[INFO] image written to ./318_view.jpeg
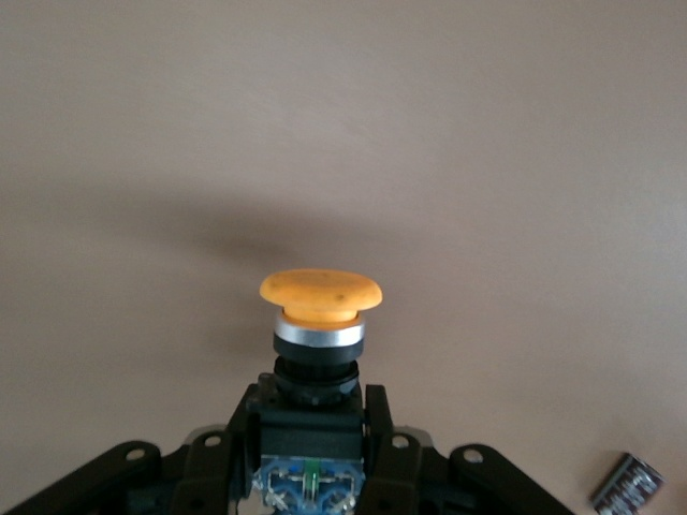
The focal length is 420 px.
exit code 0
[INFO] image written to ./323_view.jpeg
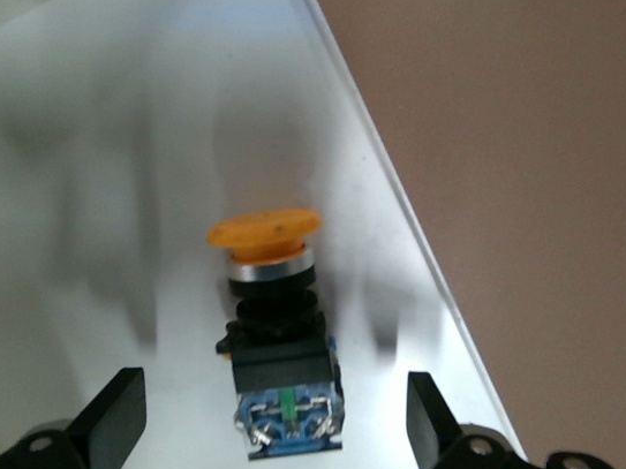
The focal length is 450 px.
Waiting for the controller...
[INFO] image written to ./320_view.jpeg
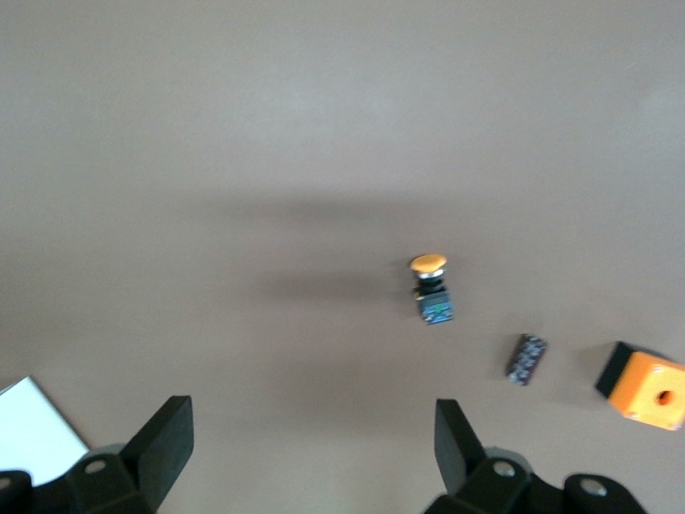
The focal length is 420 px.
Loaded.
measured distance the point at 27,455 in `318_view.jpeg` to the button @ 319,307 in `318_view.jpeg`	319 mm
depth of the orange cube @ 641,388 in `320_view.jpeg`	496 mm
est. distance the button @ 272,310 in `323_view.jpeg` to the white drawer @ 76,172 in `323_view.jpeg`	97 mm
